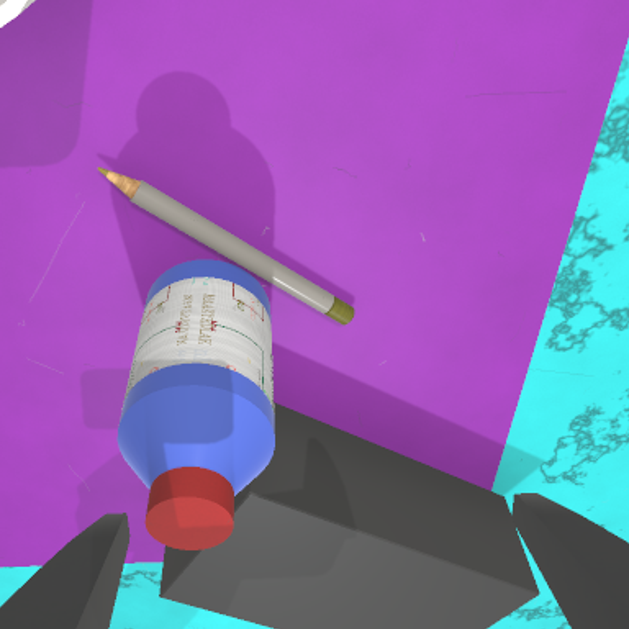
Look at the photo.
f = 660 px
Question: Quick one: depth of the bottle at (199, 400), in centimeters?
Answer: That's 22.7cm.

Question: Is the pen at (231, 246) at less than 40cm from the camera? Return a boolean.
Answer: true

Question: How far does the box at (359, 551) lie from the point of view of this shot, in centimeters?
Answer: 32.4cm from the camera.

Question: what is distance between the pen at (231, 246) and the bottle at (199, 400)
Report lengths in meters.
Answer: That's roughly 0.083m.

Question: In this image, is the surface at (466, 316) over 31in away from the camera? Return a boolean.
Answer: false

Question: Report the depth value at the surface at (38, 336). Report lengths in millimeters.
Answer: 316mm from the camera.

